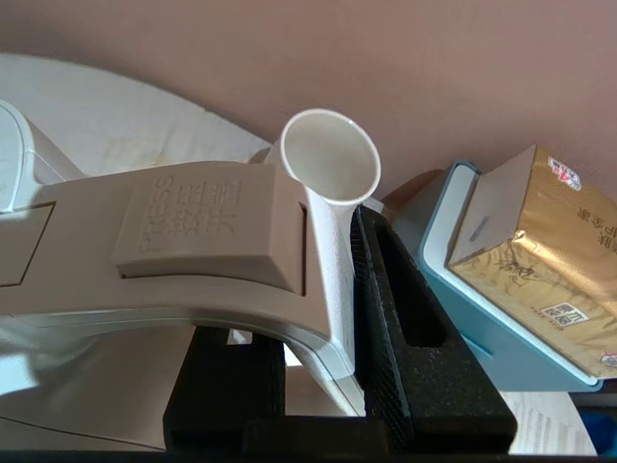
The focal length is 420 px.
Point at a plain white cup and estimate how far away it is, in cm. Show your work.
Pixel: (323, 150)
Edge pixels: (288, 121), (368, 197)
Size in pixels = √((368 - 288)² + (197 - 121)²) = 110 px
Real size ≈ 7.2 cm
Distance = focal length · real size / size in pixels = 420 · 7.2 / 110 = 27.5 cm
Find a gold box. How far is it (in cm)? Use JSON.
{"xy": [575, 269], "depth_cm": 23.8}
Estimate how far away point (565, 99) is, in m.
0.27
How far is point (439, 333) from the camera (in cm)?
8.0
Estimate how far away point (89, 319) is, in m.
0.06
